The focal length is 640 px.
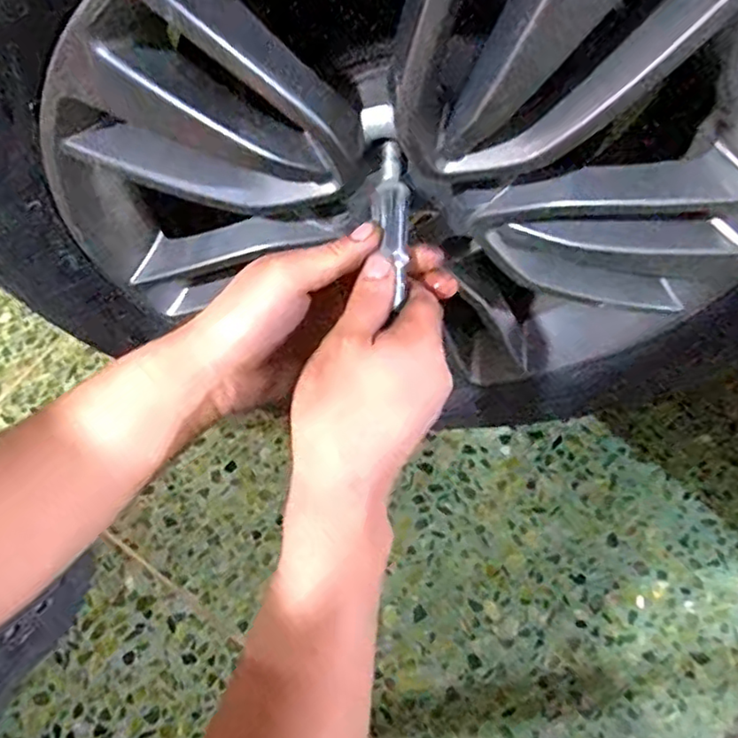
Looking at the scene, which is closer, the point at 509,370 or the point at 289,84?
the point at 289,84

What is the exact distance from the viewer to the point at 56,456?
0.34 meters

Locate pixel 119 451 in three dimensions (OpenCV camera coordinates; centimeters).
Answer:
(-13.9, 4.6, 34.6)

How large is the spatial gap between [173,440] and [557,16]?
0.29m

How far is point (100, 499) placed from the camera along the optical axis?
347 mm

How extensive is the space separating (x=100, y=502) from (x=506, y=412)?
1.307 feet

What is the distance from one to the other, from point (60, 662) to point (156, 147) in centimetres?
54.0

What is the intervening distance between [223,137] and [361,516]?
0.23m

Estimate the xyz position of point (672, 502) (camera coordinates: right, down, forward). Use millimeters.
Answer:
(343, 151, 747)

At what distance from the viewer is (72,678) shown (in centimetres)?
63.3

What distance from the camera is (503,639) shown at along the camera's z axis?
0.67 m

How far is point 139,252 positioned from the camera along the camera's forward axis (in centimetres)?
47.2

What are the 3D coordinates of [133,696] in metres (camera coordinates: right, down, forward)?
(-0.237, 0.330, 0.629)

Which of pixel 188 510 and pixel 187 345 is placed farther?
pixel 188 510

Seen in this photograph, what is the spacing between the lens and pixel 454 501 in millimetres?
733

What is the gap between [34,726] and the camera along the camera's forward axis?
2.000ft

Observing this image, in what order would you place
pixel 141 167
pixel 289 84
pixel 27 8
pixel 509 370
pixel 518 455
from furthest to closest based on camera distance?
pixel 518 455 → pixel 509 370 → pixel 141 167 → pixel 289 84 → pixel 27 8

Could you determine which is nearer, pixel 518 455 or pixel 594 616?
pixel 594 616

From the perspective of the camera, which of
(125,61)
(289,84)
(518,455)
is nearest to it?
(125,61)

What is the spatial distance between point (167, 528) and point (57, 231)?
0.39 m

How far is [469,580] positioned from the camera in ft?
2.29

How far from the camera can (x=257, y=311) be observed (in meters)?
0.35

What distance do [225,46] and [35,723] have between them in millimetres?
644
